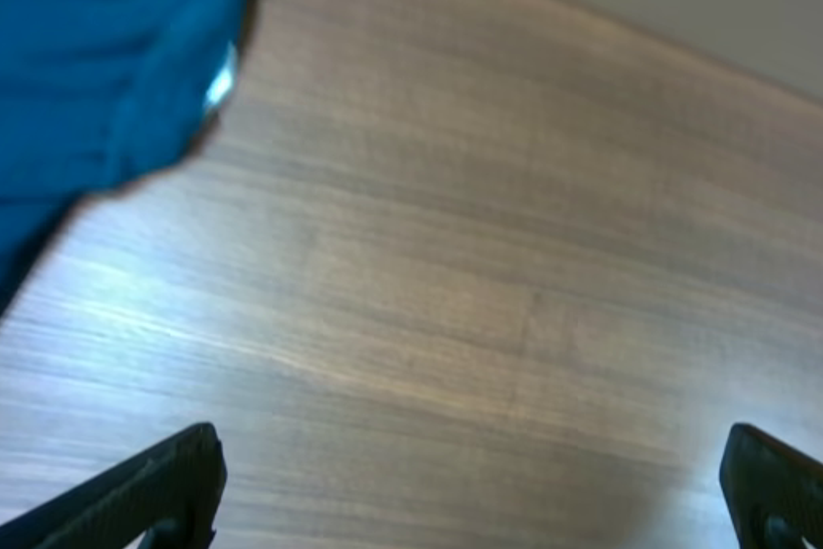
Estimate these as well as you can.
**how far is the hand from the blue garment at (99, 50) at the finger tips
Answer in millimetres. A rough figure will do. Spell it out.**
three hundred sixty-seven millimetres

